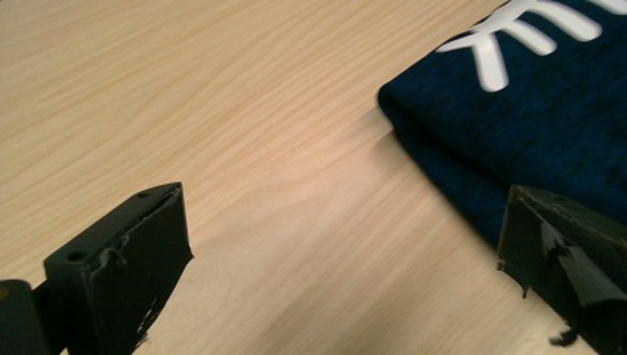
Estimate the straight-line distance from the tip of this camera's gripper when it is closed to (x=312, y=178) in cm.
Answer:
5.7

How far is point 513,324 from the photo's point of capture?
12.6 cm

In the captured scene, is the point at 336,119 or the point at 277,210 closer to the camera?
the point at 277,210

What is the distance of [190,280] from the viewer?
145mm

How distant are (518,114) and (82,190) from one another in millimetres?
222

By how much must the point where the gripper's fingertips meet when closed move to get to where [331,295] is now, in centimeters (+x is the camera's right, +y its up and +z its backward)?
(-0.2, -4.3, -2.4)

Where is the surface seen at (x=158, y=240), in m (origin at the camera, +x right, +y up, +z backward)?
(-0.037, -0.015, -0.076)

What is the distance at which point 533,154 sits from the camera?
0.131 m

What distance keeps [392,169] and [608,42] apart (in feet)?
0.355

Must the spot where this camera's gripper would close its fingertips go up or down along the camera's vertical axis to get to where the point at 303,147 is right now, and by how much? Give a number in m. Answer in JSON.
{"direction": "up", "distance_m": 0.025}

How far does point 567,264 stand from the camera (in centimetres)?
6.5

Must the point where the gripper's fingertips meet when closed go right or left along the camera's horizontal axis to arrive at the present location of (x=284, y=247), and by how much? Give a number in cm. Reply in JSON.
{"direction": "left", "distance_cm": 2.3}

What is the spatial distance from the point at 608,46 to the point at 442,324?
14.1 centimetres

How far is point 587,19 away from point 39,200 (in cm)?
29.0

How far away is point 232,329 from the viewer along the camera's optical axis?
0.437 feet

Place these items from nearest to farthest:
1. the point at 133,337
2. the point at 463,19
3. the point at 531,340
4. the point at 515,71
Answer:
the point at 133,337 < the point at 531,340 < the point at 515,71 < the point at 463,19

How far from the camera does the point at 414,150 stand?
0.165 m

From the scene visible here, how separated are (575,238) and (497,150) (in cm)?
7.9

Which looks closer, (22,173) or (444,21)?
(22,173)

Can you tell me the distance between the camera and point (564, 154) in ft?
0.422

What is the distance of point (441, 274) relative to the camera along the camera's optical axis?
138 millimetres

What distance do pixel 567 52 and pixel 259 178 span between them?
0.512 feet

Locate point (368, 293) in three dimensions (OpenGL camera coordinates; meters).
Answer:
(0.024, -0.049, -0.136)

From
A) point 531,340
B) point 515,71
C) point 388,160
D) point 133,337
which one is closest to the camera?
point 133,337

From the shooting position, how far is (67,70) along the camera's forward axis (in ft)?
0.764

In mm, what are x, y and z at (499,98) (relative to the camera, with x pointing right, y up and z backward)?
(82, 35, -141)

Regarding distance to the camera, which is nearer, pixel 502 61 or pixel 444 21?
pixel 502 61
